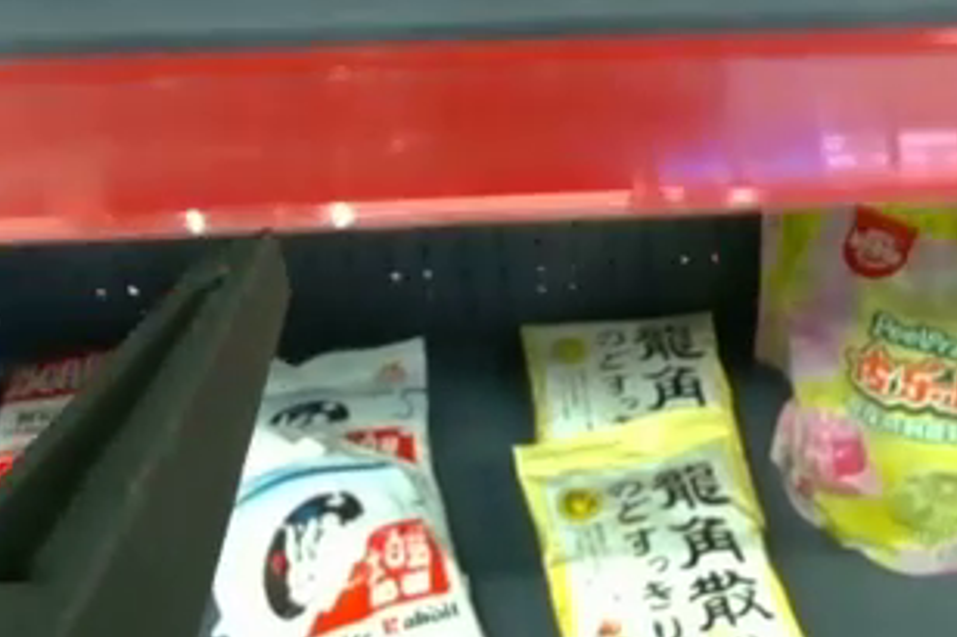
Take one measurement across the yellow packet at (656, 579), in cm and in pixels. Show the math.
True span ≈ 12.0 cm
Endpoints: (554, 605), (765, 553)
Apparent span = √((765 - 554)² + (605 - 553)²) = 217 px
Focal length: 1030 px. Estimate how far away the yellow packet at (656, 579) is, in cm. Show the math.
Depth = focal length × true span / apparent span = 1030 × 12.0 / 217 = 57.0 cm
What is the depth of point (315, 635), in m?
0.518
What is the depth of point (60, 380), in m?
0.650
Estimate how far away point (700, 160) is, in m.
0.227
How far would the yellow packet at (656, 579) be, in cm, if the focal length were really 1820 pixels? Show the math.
Depth = focal length × true span / apparent span = 1820 × 12.0 / 217 = 100.6 cm
